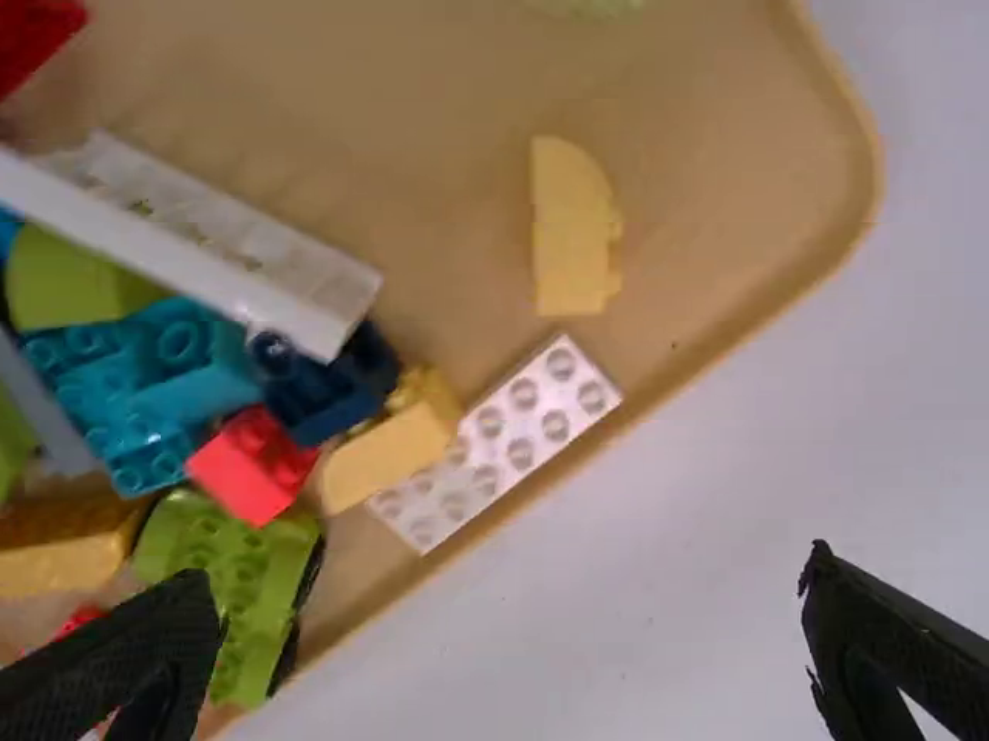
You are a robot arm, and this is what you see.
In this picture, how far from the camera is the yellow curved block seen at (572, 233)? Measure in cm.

17 centimetres

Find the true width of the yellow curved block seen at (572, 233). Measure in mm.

25 millimetres

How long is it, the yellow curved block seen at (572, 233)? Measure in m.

0.05 metres

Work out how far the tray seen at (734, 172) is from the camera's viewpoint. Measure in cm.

19 centimetres

